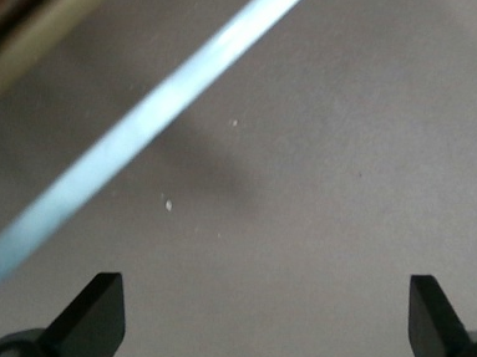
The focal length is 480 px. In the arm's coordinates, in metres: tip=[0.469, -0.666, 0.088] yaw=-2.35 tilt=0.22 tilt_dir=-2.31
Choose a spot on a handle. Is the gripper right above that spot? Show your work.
Handle: at (207, 72)
Where the gripper would land: (239, 222)
Gap right in the image ≈ -0.018 m
Gap up in the image ≈ 0.078 m
Image right, in the arm's axes = (cos(yaw), sin(yaw)) = (cos(-2.35), sin(-2.35)) = (-0.703, -0.711)
Image up, in the arm's axes = (-sin(yaw), cos(yaw)) = (0.711, -0.703)
Move = gap right × image right + gap up × image up = -0.018 × (-0.703, -0.711) + 0.078 × (0.711, -0.703) = (0.068, -0.042) m
Goal = tip + move = (0.469, -0.666) + (0.068, -0.042) = (0.537, -0.708) m
Distance to move = √(0.068² + (-0.042)²) = 0.080 m
Lined up (within 0.02 m)? 0.080 ≥ 0.02, so no
